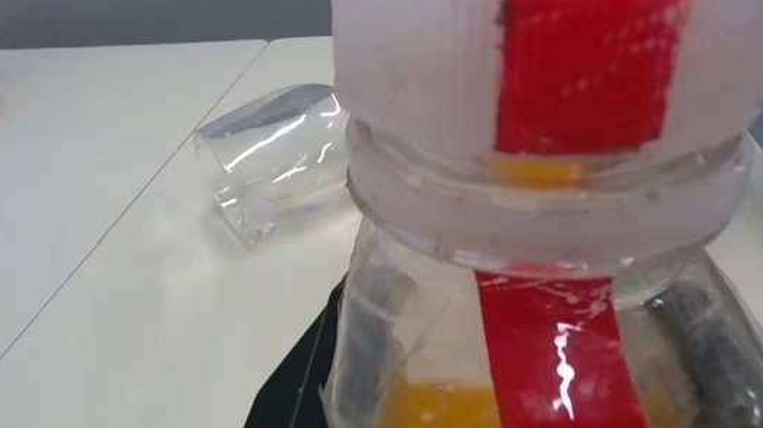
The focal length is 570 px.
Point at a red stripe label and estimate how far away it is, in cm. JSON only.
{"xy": [613, 82], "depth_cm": 6.3}
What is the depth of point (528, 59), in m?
0.063
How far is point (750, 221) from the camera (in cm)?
30.7
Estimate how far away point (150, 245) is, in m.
0.316
